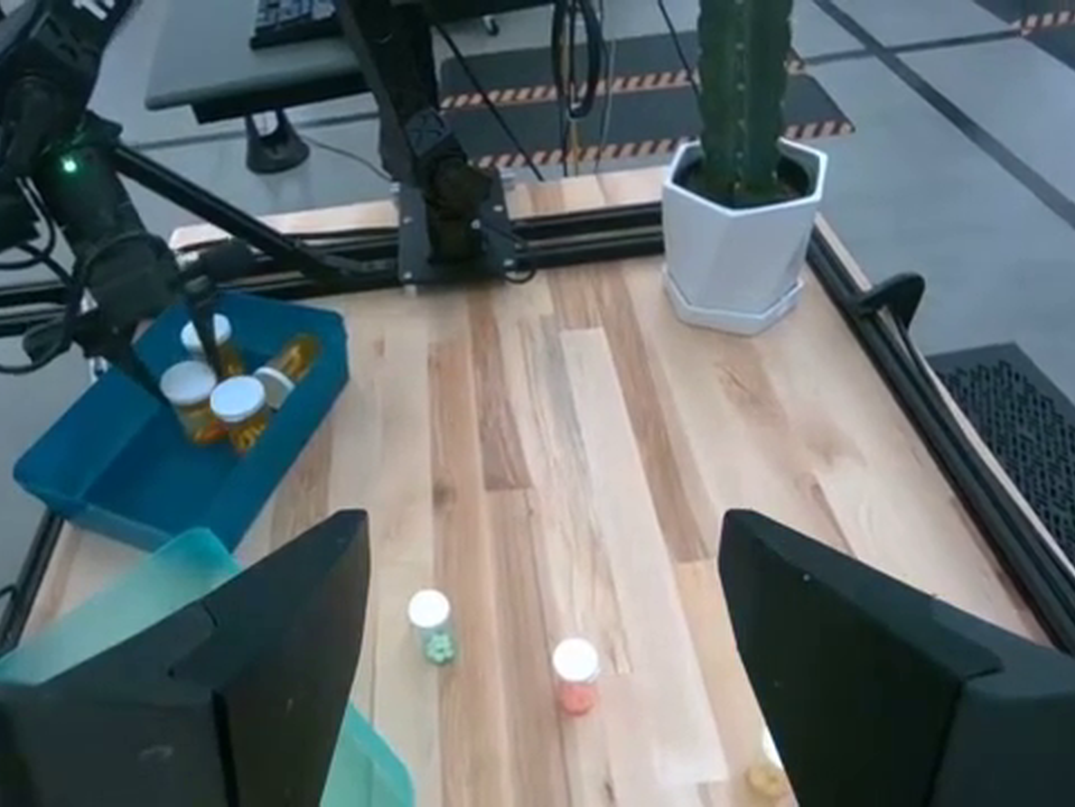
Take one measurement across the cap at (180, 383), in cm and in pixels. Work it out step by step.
Real span ≈ 4.6 cm
Edge pixels: (160, 383), (216, 383)
Apparent span = 216 - 160 = 56 px
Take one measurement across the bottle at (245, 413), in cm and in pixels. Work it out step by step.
Real span ≈ 5.2 cm
Edge pixels: (226, 382), (258, 433)
Apparent span = √((258 - 226)² + (433 - 382)²) = 60 px
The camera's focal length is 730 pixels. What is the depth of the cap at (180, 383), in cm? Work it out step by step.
Distance from the camera = focal length · real span / apparent span = 730 · 4.6 / 56 = 60.0 cm
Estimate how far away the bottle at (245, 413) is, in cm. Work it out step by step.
Distance from the camera = focal length · real span / apparent span = 730 · 5.2 / 60 = 63.3 cm
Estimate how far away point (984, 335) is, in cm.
192.8
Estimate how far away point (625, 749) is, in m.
0.456
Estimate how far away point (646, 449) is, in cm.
62.1
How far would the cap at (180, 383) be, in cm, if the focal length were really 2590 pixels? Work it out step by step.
Distance from the camera = focal length · real span / apparent span = 2590 · 4.6 / 56 = 212.7 cm
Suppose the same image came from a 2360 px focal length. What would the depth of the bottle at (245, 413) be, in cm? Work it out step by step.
Distance from the camera = focal length · real span / apparent span = 2360 · 5.2 / 60 = 204.5 cm
